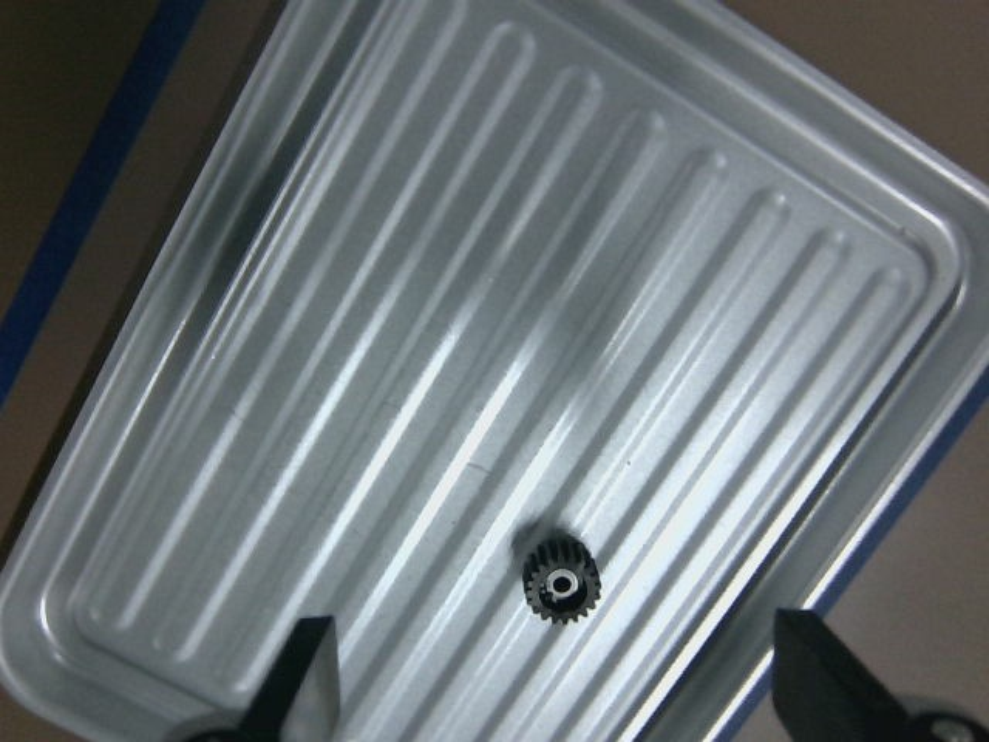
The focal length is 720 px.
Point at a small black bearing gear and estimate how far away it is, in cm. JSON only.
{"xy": [561, 580], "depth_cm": 20.4}
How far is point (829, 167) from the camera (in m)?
0.192
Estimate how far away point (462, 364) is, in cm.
20.0
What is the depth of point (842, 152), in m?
0.191
